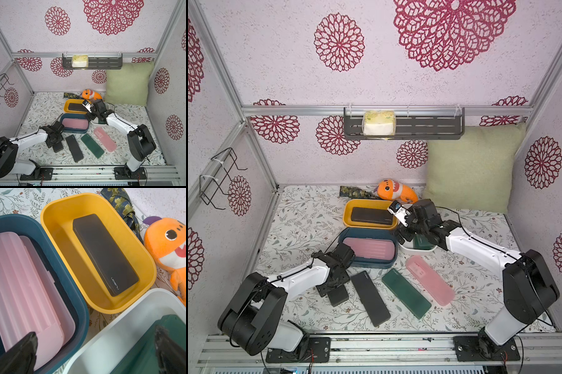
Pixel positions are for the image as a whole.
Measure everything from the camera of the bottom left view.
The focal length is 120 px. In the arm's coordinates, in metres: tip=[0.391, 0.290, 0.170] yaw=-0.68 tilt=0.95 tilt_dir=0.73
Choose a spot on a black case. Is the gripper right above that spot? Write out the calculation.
Black case: at (104, 254)
Spot straight below the gripper: (83, 338)
Offset right in the image ≈ 0.044 m
Offset up in the image ≈ 0.157 m
Image right, in the arm's axes = (cos(yaw), sin(yaw)) = (cos(-0.68), sin(-0.68)) = (0.778, -0.629)
Image up, in the arm's axes = (-sin(yaw), cos(yaw)) = (0.629, 0.778)
Move = offset right * image right + offset up * image up = 0.044 * (0.778, -0.629) + 0.157 * (0.629, 0.778) = (0.133, 0.094) m
New position = tip + move = (0.391, 0.290) + (0.133, 0.094) = (0.524, 0.384) m
Length of the move = sqrt(0.133^2 + 0.094^2) = 0.163 m
Lined up (within 0.02 m)? 0.163 >= 0.02, so no
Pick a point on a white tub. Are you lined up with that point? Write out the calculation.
White tub: at (120, 329)
Spot straight below the gripper: (83, 338)
Offset right in the image ≈ 0.085 m
Offset up in the image ≈ 0.015 m
Image right, in the arm's axes = (cos(yaw), sin(yaw)) = (cos(-0.68), sin(-0.68)) = (0.778, -0.629)
Image up, in the arm's axes = (-sin(yaw), cos(yaw)) = (0.629, 0.778)
Move = offset right * image right + offset up * image up = 0.085 * (0.778, -0.629) + 0.015 * (0.629, 0.778) = (0.076, -0.042) m
New position = tip + move = (0.391, 0.290) + (0.076, -0.042) = (0.467, 0.248) m
Length of the move = sqrt(0.076^2 + (-0.042)^2) = 0.087 m
Lined up (within 0.02 m)? 0.087 >= 0.02, so no
